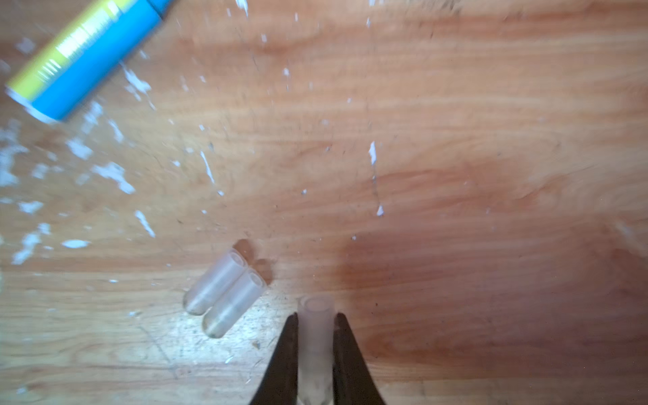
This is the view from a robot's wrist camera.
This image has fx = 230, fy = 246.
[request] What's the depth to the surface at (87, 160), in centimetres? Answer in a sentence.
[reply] From the lens, the surface at (87, 160) is about 15.0 cm away.
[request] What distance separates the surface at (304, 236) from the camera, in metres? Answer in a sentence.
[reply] The distance from the camera to the surface at (304, 236) is 0.137 m.
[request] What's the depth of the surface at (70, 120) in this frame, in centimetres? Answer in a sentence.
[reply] The surface at (70, 120) is at a depth of 15.4 cm.
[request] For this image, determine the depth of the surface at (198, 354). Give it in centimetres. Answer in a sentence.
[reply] Looking through the camera, the surface at (198, 354) is about 13.4 cm away.
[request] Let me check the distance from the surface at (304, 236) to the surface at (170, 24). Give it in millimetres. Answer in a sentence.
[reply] The real-world distance between the surface at (304, 236) and the surface at (170, 24) is approximately 164 mm.
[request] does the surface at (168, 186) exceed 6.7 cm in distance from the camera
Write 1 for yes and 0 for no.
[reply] 1
